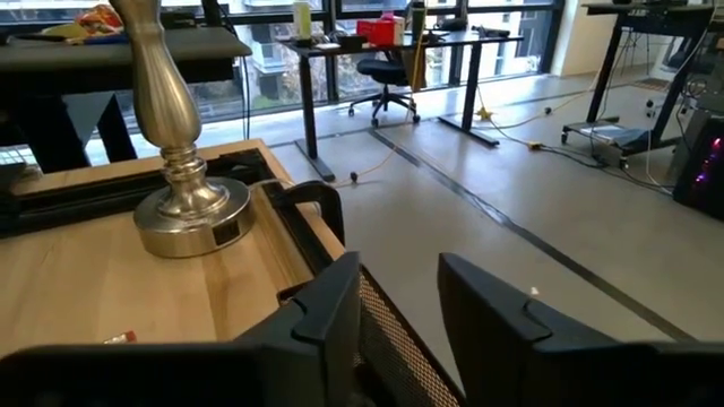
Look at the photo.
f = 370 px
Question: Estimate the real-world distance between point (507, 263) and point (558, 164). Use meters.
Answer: around 1.24 m

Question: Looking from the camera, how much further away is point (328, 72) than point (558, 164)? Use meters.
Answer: around 1.04 m

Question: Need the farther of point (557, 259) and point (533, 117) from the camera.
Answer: point (533, 117)

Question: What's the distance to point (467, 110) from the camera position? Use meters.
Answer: around 3.08 m

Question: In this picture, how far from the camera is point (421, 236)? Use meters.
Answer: around 1.84 m

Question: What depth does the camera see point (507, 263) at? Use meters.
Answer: around 1.66 m

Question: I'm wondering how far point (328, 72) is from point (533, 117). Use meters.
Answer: around 1.99 m

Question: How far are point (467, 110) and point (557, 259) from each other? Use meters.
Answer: around 1.75 m

